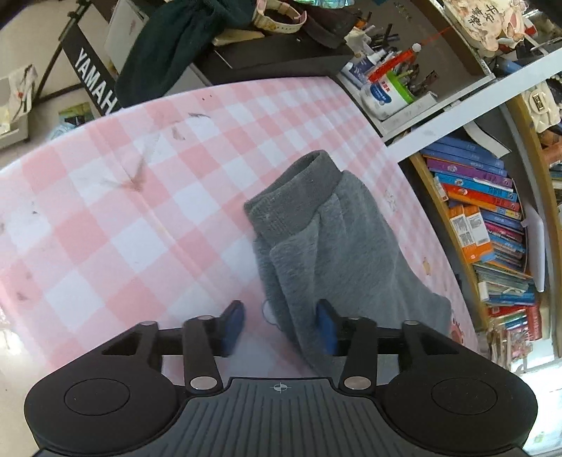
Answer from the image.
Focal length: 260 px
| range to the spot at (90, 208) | 4.9 inches |
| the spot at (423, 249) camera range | 17.4 inches |
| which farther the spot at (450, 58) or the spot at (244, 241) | The spot at (450, 58) |
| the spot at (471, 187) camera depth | 19.9 inches |
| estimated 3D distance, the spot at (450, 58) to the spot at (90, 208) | 33.9 inches |
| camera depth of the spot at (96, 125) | 5.4 inches |
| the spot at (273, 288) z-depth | 7.3 inches |
